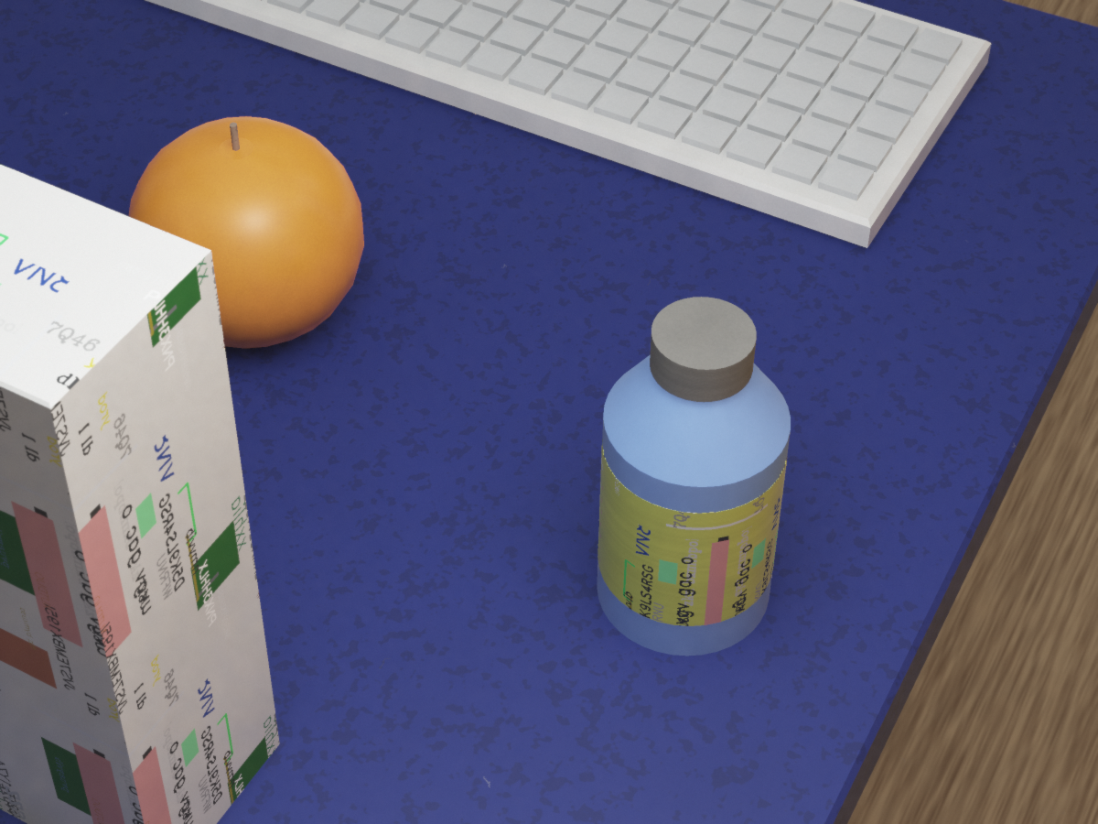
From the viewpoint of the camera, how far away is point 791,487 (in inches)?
28.82

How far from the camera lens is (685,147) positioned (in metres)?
0.835

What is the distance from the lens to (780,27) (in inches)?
34.82

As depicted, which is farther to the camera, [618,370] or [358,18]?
[358,18]

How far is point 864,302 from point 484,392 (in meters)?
0.146

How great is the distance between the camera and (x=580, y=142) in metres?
0.850

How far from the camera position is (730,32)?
88.2cm

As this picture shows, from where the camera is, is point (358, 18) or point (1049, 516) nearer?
point (358, 18)

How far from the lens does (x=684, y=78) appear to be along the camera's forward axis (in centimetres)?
86.1

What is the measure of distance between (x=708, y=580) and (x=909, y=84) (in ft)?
0.943

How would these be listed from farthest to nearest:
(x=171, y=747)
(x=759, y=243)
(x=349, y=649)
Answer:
(x=759, y=243), (x=349, y=649), (x=171, y=747)

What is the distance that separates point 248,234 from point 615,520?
165 mm

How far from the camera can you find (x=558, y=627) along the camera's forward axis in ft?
2.263

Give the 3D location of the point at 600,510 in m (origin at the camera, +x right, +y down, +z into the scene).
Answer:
(0.016, 0.030, 0.670)

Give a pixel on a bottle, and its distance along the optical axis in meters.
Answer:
[692,484], 0.625 meters

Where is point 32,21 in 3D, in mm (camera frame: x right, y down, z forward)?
(-217, -164, 912)

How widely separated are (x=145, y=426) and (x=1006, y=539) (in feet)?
3.714

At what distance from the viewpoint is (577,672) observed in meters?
0.677
